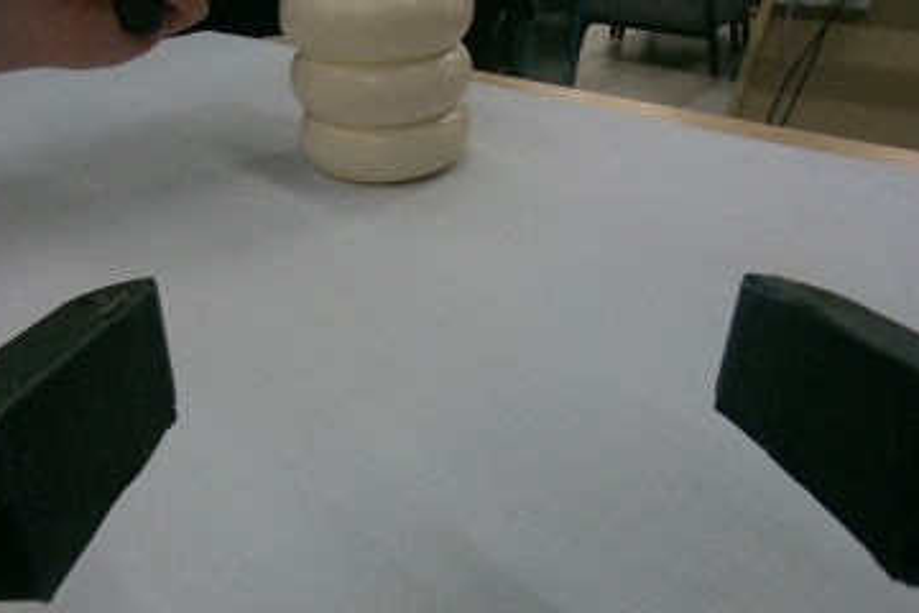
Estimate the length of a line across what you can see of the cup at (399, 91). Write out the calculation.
Real span ~ 9.2 cm
Edge pixels: (294, 91), (463, 91)
Apparent span = 463 - 294 = 169 px
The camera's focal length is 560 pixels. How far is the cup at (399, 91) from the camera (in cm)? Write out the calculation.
Depth = focal length * real span / apparent span = 560 * 9.2 / 169 = 30.5 cm
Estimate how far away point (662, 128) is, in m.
0.379
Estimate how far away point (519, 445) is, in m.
0.169
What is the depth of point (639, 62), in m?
3.096
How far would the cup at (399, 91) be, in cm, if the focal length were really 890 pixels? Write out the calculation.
Depth = focal length * real span / apparent span = 890 * 9.2 / 169 = 48.4 cm
